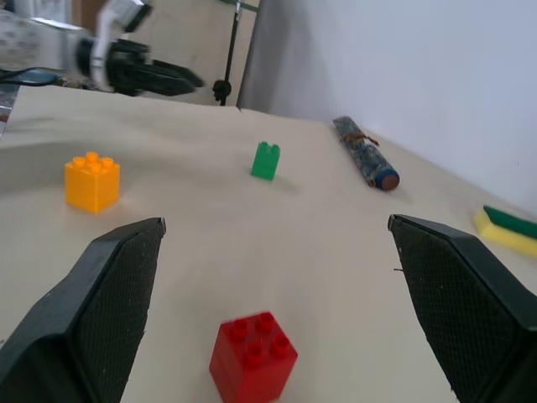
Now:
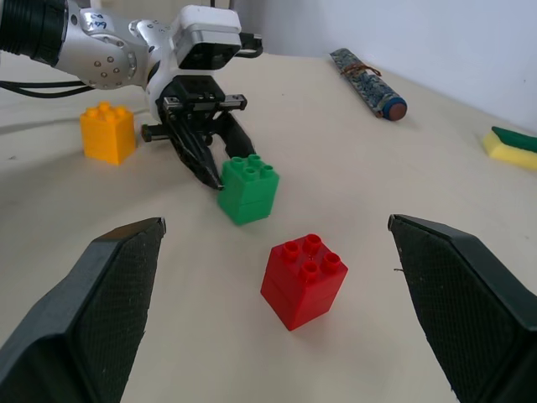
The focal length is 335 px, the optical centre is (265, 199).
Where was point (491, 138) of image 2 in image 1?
[482, 216]
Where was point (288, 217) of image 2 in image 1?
[256, 285]
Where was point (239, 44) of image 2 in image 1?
moved
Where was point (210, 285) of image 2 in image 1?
[156, 356]
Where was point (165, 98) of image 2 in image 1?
moved
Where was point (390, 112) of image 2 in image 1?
[382, 182]
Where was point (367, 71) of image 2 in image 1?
[364, 141]
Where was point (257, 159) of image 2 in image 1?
moved
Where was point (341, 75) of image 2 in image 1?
[340, 142]
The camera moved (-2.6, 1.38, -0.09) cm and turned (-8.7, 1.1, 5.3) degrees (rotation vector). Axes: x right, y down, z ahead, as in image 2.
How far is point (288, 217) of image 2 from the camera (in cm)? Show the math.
Same point in image 1: (256, 285)
Lens distortion: small
Corrected for the turn = (256, 285) rotated by (8.7, -1.1, -5.3) degrees = (255, 233)
Parallax in x = 255 - 288 = -33 px
Pixels from centre = 255 - 265 = -10 px
Depth = (focal length · move right - pixels from centre · move ahead) / parallax = (335 · (-2.6) - (-10) · (-0.09)) / (-33) = (-871 - 0.9) / (-33) = -871.9 / (-33) = 26.4 cm
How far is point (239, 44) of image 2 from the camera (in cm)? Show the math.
Same point in image 1: it moved, so can't triangulate
Depth ≈ 25.2 cm
